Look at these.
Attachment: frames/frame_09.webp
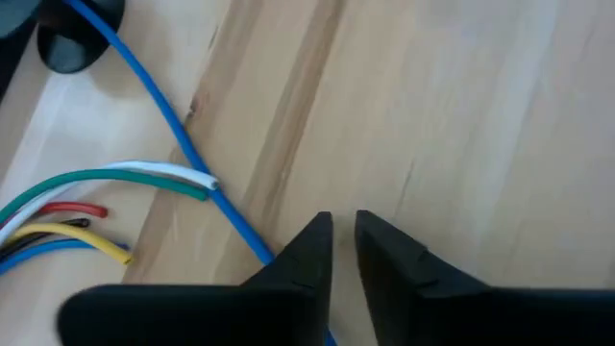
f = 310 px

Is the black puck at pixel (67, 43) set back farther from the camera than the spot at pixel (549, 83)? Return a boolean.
True

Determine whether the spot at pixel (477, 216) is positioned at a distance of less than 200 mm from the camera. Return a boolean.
True

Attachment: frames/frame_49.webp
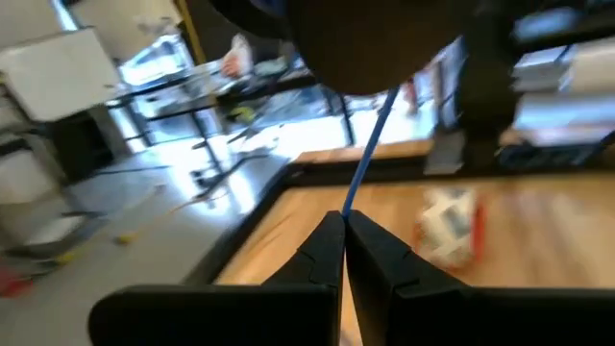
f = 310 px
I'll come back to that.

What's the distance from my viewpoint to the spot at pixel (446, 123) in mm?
I'd estimate 635 mm.

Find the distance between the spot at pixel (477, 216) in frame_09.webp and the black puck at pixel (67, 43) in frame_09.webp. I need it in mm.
Estimated: 213 mm.

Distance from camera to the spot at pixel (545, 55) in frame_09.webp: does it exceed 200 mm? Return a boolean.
False

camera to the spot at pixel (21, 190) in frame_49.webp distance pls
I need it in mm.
It's 3253 mm away.

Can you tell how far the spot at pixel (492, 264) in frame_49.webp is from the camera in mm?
Maybe 343 mm.

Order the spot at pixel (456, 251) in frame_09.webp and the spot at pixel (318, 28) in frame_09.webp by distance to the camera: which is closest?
The spot at pixel (456, 251) in frame_09.webp.

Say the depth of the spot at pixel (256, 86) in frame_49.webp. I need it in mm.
I'd estimate 1947 mm.

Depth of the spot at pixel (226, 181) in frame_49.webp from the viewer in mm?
It's about 2935 mm away.

